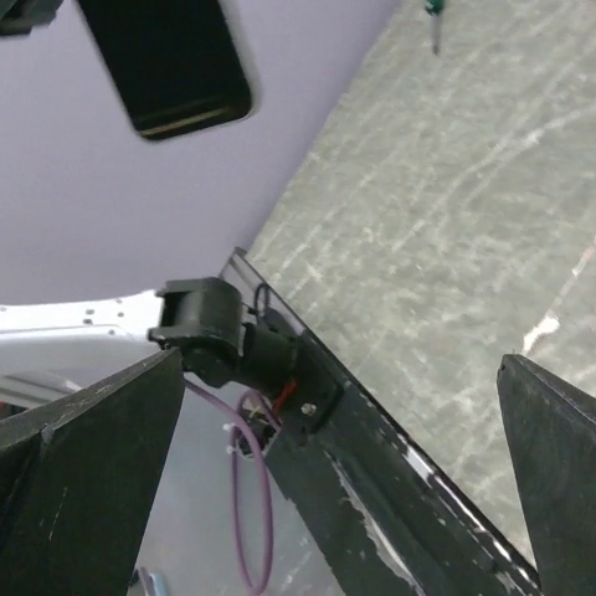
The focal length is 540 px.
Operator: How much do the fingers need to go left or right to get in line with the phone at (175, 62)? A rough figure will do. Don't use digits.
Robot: seven centimetres left
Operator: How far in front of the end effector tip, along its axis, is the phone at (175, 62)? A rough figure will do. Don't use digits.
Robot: fourteen centimetres
